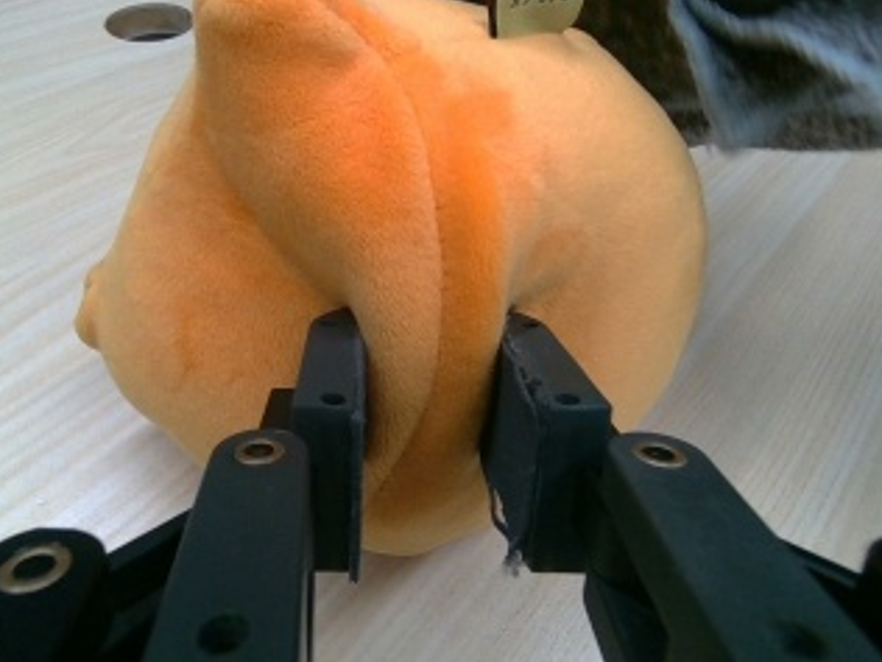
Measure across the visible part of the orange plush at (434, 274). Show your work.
True size ≈ 12.1 cm
Opposite edges: (145, 163), (671, 366)
Apparent size = √((671 - 145)² + (366 - 163)²) = 564 px
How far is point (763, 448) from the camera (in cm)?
18.6
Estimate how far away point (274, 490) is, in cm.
6.4
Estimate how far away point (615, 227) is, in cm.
12.3
